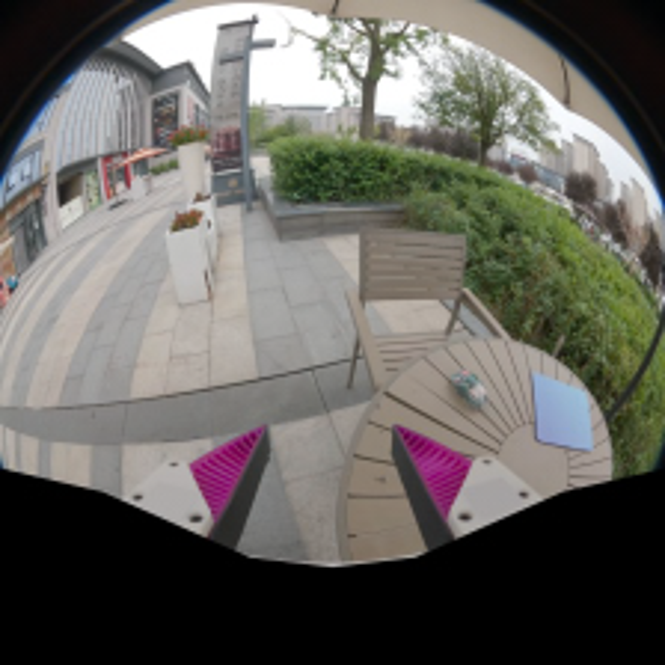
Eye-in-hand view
**Find the distance between point 123,360 and the camera.**
144.4 cm.

**please estimate depth for the worktop near 506,417**
45.2 cm.

**What's the length of the vector from point 325,259 to the mouse near 470,384?**
227.2 cm.

**what is distance of the mouse near 470,384 to the camera**
49.2 cm.

**Would you say point 274,390 or point 360,328 is farther from the camera?**
Point 274,390.

**Camera-to-point 277,506 range?**
96.3 cm.

